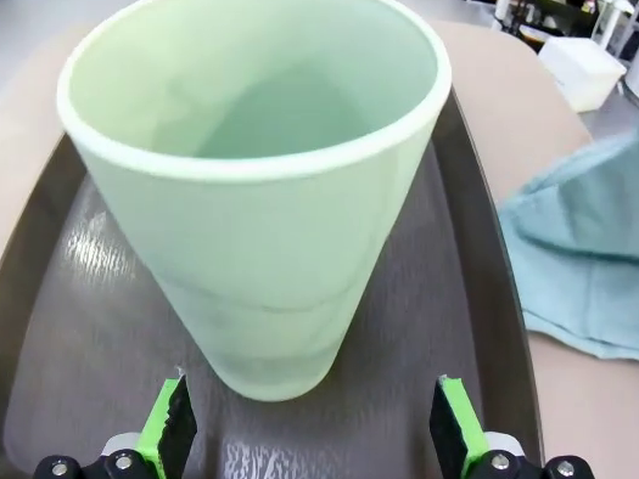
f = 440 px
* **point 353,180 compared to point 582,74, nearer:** point 353,180
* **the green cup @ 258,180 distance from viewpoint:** 70 mm
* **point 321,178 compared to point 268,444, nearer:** point 321,178
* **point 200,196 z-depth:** 73 mm
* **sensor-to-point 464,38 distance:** 441 mm
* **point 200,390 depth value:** 199 mm
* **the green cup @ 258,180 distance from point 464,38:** 462 mm
